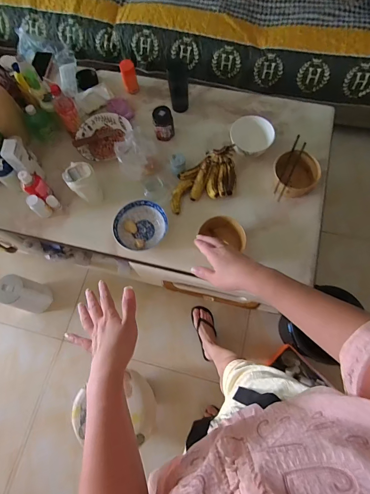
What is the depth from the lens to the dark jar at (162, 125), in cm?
101.8
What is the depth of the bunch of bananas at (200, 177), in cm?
97.1
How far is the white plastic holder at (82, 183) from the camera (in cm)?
94.4
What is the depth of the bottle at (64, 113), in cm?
99.3
